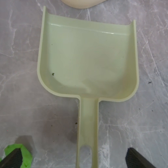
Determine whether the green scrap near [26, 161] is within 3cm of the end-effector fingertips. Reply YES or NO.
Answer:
NO.
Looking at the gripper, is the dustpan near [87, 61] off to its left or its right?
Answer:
Right.
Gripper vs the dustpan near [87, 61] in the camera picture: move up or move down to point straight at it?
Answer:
Up.
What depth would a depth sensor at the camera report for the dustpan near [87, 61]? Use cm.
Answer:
15.4cm.
